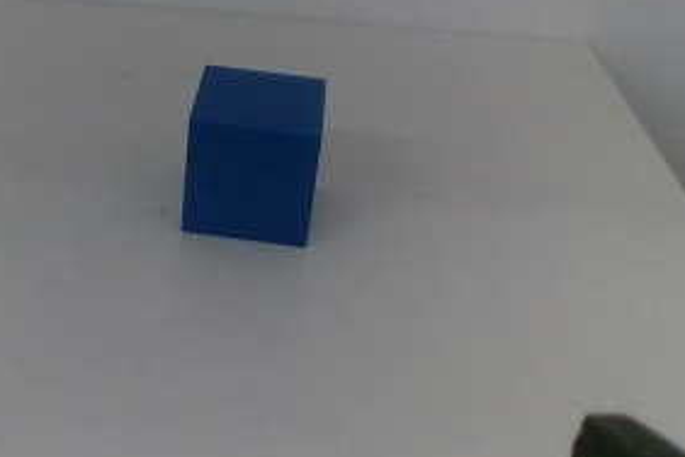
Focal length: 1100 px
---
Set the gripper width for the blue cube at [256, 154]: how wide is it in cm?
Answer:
5.1
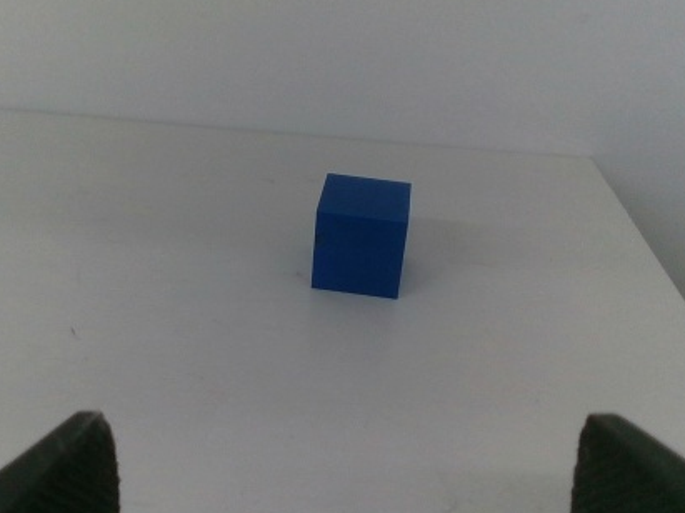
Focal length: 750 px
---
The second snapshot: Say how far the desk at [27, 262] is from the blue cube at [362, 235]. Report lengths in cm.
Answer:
19.7
